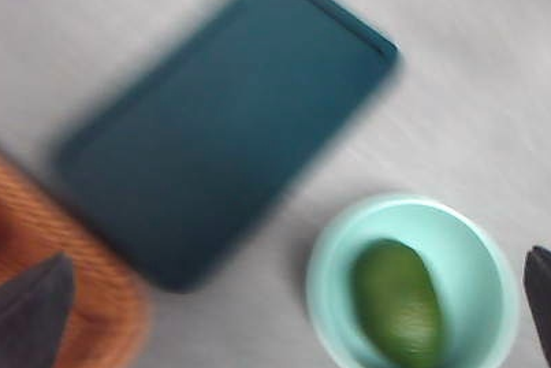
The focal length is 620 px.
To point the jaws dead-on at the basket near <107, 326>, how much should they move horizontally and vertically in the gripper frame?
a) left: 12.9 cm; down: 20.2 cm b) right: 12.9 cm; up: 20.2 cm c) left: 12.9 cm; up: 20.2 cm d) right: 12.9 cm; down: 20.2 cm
a)
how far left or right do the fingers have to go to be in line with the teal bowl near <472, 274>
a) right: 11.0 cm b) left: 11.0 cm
a)
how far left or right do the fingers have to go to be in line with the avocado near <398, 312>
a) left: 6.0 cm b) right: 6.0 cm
b)
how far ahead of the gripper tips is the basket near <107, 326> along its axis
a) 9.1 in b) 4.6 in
a)
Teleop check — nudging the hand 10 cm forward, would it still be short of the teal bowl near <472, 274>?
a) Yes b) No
a)
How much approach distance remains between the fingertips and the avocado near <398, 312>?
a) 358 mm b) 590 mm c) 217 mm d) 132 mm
c)
